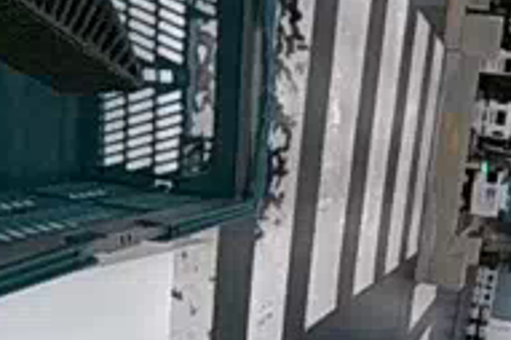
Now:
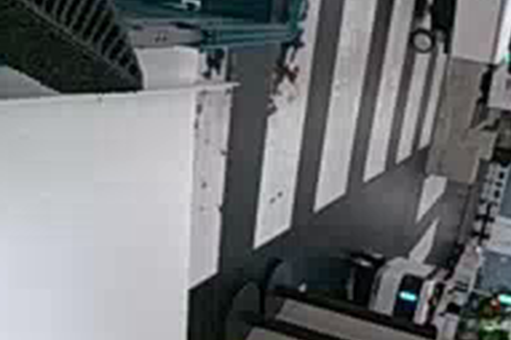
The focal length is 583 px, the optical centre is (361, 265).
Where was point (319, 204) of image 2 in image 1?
[310, 322]
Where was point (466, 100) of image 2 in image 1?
[449, 210]
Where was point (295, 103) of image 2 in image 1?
[282, 226]
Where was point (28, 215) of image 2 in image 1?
out of view
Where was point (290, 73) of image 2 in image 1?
[275, 199]
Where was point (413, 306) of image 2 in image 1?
out of view
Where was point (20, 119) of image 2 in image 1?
out of view
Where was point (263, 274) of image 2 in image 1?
out of view
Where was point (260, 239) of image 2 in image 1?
out of view
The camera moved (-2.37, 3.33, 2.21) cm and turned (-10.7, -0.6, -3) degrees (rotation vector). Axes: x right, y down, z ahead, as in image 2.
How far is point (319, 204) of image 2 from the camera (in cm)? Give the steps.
Same point in image 1: (310, 322)
Lens distortion: small
Corrected for the turn = (310, 322) rotated by (10.7, 0.6, 3) degrees = (316, 210)
Disparity in y = 210 - 204 = 6 px, too small to triangulate
Depth by eye ~ 341.9 cm
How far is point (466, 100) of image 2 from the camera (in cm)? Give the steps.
Same point in image 1: (449, 210)
Lens distortion: small
Corrected for the turn = (449, 210) rotated by (10.7, 0.6, 3) degrees = (464, 102)
Disparity in x = 464 - 466 = -2 px, too small to triangulate
Depth by eye ~ 726.8 cm
